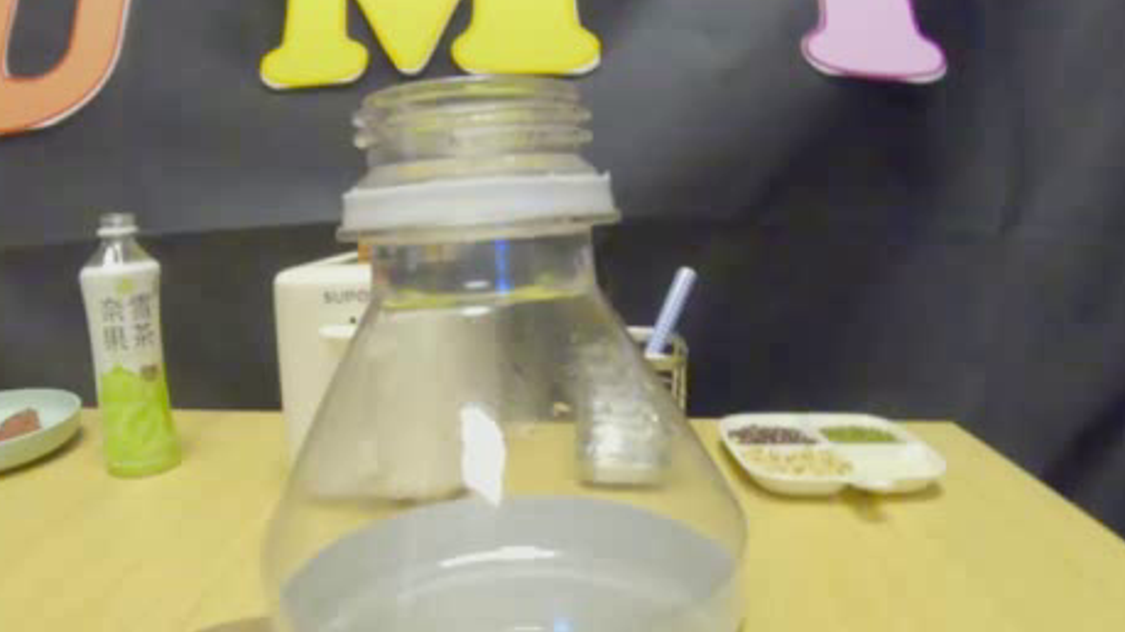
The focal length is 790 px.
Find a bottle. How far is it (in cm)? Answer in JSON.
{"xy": [508, 522], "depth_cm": 8.7}
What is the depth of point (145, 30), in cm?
65.0
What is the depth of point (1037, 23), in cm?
59.5
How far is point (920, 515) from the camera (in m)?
0.470
